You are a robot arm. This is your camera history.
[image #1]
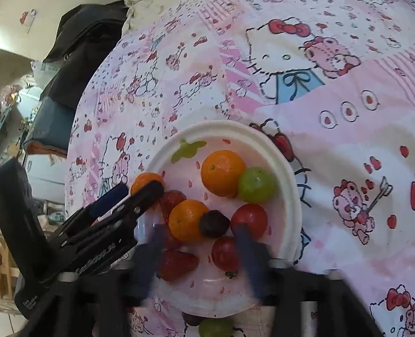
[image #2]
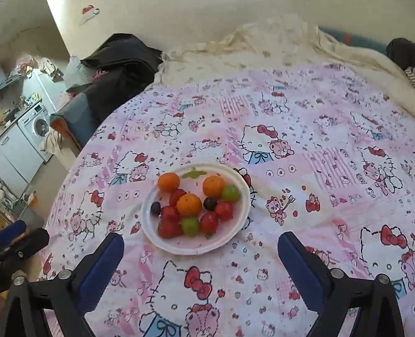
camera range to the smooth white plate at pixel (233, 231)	27.7 cm
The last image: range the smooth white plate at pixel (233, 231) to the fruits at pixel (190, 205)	8.8 cm
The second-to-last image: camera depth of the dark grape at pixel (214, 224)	15.6 cm
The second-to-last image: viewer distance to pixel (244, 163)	17.0 cm
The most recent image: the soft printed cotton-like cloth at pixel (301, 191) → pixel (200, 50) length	137.4 cm
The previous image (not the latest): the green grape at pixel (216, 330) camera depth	12.9 cm
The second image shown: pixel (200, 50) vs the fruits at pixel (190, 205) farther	pixel (200, 50)
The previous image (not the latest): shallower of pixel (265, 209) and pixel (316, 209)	pixel (316, 209)
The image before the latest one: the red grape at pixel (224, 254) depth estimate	15.2 cm
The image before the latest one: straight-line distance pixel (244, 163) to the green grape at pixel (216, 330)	16.1 cm
